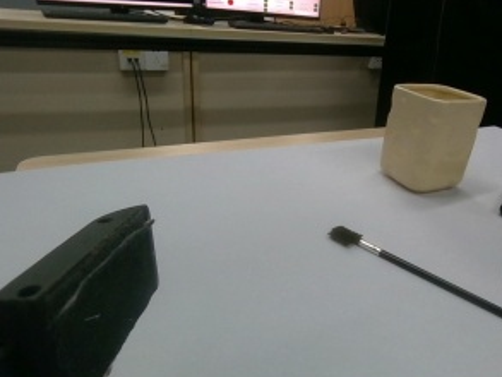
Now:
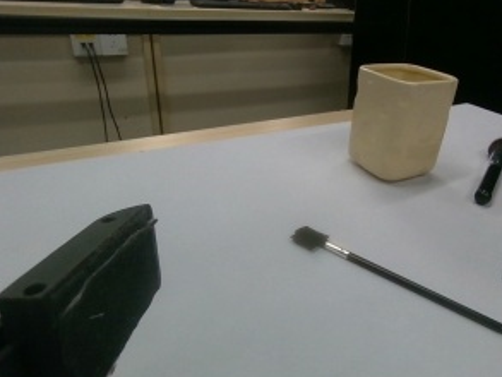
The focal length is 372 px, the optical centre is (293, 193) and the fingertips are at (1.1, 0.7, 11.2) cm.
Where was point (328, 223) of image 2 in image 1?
[361, 225]
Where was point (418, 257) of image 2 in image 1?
[446, 259]
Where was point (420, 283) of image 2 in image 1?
[447, 280]
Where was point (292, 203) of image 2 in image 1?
[325, 207]
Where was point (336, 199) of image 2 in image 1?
[368, 205]
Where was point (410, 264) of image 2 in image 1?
[438, 264]
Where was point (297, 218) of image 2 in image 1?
[332, 219]
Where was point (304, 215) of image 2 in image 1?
[338, 217]
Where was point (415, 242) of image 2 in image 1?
[442, 246]
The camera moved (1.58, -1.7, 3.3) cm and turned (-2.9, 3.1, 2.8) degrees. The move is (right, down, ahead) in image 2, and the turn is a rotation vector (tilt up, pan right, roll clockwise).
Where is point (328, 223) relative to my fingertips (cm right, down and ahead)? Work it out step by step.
In image 1: (361, 225)
Lens distortion: small
With the camera's turn undone = (361, 225) rotated by (2.9, -3.1, -2.8) degrees = (341, 203)
Shift in y = 203 − 223 = -20 px
Pixels from centre = 203 − 193 = 10 px
Depth = (focal length × move down − pixels from centre × move ahead) ÷ shift = (372 × (-1.7) − 10 × 3.3) ÷ (-20) = (-632.4 − 33) ÷ (-20) = -665.4 ÷ (-20) = 33.3 cm
Right of the camera = (x − centre x) × depth ÷ focal length = (328 − 293) × 33.3 ÷ 372 = 3.1 cm
Down from the camera = (y − centre y) × depth ÷ focal length = (223 − 193) × 33.3 ÷ 372 = 2.7 cm
From the fingertips = (right, down, depth) − fingertips = (3.1, 2.7, 33.3) − (1.1, 0.7, 11.2) = (2.0, 2.0, 22.1) cm
Between the fingers? no
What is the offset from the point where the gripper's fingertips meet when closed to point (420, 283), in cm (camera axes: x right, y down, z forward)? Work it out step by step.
In image 1: (447, 280)
Lens distortion: small
With the camera's turn undone = (447, 280) rotated by (2.9, -3.1, -2.8) degrees = (426, 252)
Shift in y = 252 − 283 = -31 px
Pixels from centre = 252 − 193 = 59 px
Depth = (focal length × move down − pixels from centre × move ahead) ÷ shift = (372 × (-1.7) − 59 × 3.3) ÷ (-31) = (-632.4 − 194.7) ÷ (-31) = -827.1 ÷ (-31) = 26.7 cm
Right of the camera = (x − centre x) × depth ÷ focal length = (420 − 293) × 26.7 ÷ 372 = 9.1 cm
Down from the camera = (y − centre y) × depth ÷ focal length = (283 − 193) × 26.7 ÷ 372 = 6.5 cm
From the fingertips = (right, down, depth) − fingertips = (9.1, 6.5, 26.7) − (1.1, 0.7, 11.2) = (8.0, 5.8, 15.5) cm
Between the fingers? no
